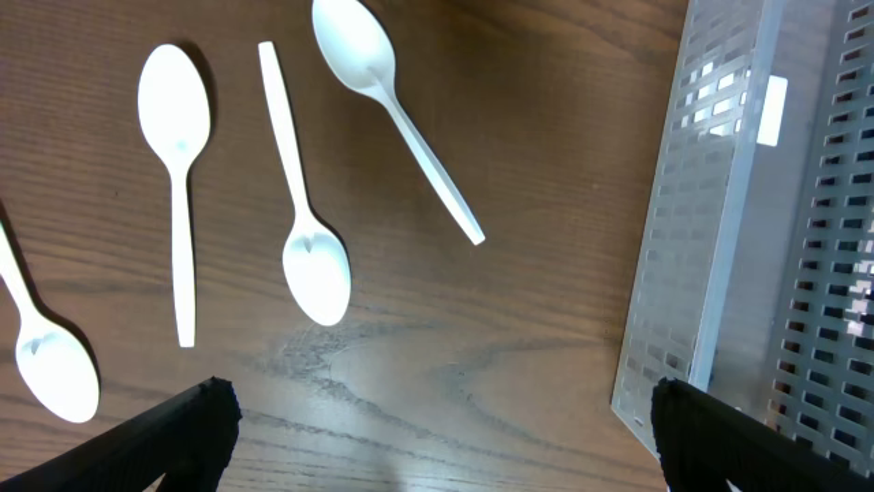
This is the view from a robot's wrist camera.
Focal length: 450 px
Query: How much space is there between your fingertips and the white plastic utensil handle at x=183, y=248?
Result: 8.7 inches
Query: Does the end effector need a leftward or rightward shift to align with the white spoon at x=350, y=34?
Result: Left
Query: Suppose you drive the end effector forward by 10 inches. Would you still come up short of the white spoon at x=350, y=34?
Result: No
